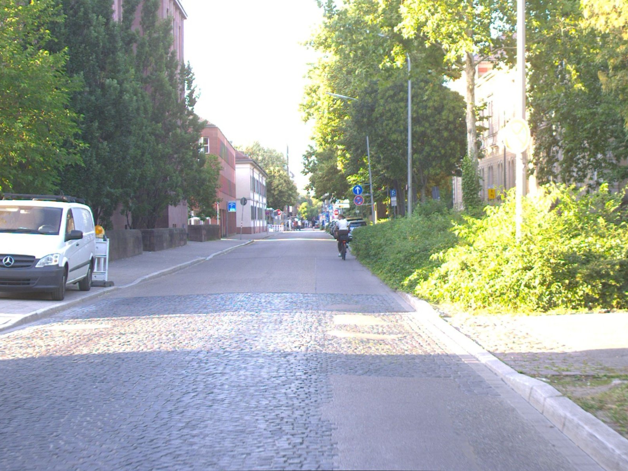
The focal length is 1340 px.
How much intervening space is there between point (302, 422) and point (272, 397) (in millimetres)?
1306

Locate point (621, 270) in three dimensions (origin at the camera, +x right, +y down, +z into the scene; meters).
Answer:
(4.72, 0.54, 20.66)

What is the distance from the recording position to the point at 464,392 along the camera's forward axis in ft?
37.0

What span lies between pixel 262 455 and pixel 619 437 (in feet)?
7.24

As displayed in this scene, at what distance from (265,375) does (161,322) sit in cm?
697

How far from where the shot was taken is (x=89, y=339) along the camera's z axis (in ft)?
55.2

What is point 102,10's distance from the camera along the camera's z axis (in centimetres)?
4317

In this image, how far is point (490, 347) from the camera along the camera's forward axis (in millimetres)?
15035

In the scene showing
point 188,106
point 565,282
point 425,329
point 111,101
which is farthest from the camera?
point 188,106

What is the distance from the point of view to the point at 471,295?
71.0 ft

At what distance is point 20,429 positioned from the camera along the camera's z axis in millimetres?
9383

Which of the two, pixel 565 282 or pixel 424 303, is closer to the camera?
pixel 565 282

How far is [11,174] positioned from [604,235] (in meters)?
14.8

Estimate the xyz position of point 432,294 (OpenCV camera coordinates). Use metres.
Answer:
(2.07, 1.04, 23.55)

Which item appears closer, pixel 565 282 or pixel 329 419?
pixel 329 419

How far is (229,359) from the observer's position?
1370 centimetres

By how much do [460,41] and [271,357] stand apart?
29600 mm

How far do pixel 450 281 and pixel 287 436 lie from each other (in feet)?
47.9

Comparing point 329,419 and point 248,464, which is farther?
point 329,419

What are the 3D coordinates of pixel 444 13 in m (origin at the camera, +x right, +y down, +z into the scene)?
(3.58, -6.09, 37.04)

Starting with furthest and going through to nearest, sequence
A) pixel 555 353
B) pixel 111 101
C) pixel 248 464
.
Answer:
1. pixel 111 101
2. pixel 555 353
3. pixel 248 464

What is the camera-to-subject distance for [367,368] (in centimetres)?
1310

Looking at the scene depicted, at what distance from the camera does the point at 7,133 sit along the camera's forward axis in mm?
27844
